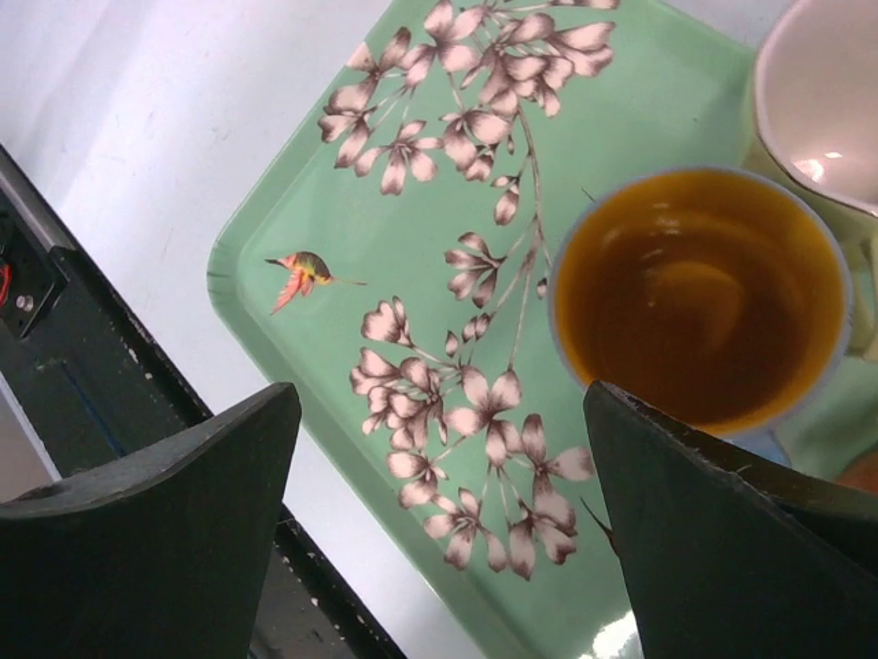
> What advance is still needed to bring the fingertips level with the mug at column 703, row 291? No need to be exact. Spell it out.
four inches
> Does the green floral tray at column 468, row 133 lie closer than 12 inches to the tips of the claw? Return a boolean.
true
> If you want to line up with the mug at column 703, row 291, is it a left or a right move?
right
